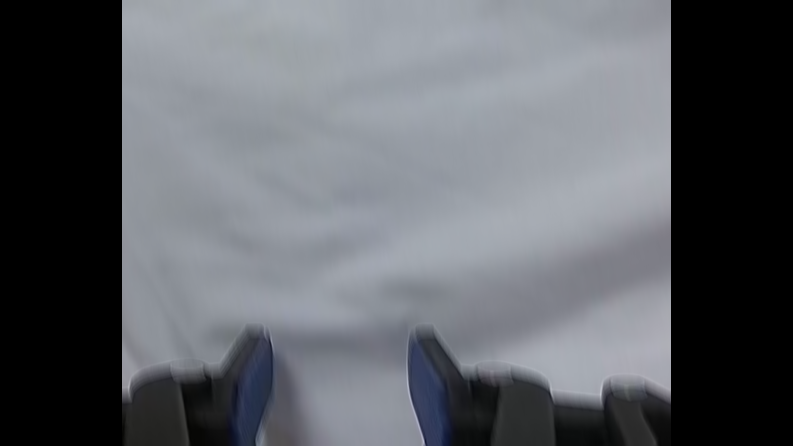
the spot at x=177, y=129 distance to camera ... 200 mm
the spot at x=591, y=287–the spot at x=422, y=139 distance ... 70 mm
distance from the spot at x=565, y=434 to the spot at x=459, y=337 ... 91 mm
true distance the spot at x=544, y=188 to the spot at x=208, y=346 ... 113 mm
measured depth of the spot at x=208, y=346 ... 175 mm
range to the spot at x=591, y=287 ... 178 mm
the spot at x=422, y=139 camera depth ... 195 mm
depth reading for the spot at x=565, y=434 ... 83 mm
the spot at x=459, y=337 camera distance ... 174 mm
